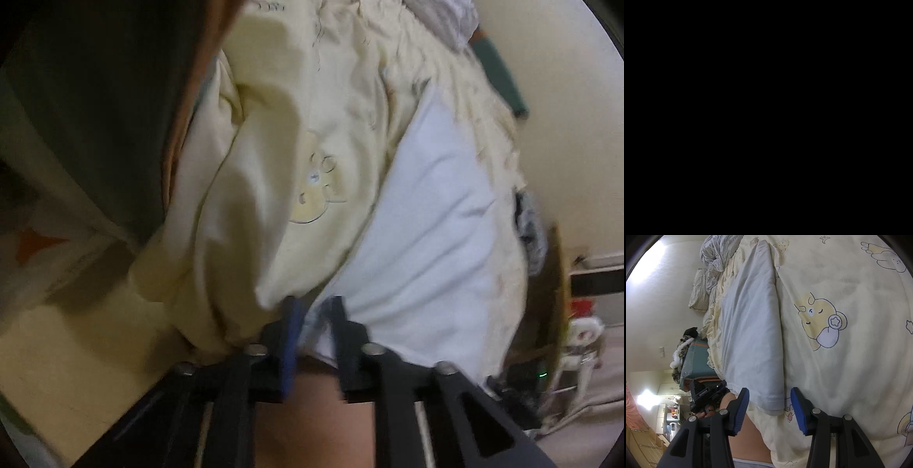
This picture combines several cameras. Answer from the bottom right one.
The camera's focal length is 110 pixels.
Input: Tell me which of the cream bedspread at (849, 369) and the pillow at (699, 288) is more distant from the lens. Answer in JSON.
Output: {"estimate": "pillow"}
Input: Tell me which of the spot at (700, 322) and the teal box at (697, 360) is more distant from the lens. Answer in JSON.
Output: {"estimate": "spot at (700, 322)"}
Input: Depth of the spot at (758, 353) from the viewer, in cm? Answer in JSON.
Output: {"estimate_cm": 16.2}
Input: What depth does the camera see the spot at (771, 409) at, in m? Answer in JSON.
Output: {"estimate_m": 0.136}
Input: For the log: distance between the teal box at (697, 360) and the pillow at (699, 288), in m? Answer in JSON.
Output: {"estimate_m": 1.201}
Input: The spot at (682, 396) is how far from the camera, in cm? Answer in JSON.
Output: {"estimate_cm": 216.6}
